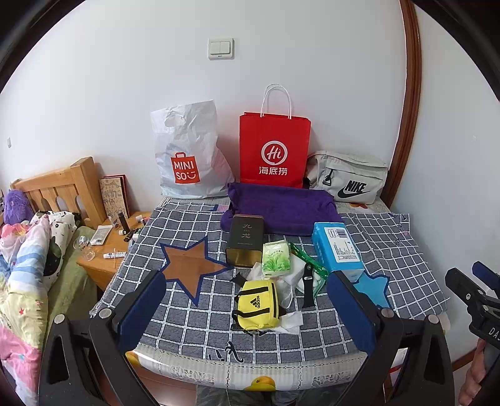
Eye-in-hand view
1. Is it false that the Miniso bag at pixel (187, 155) is smaller than the green tissue pack in real life?
Yes
2. To make the green tissue pack's bounding box enclose the brown star as well, do you extend it on the left or right side?
Left
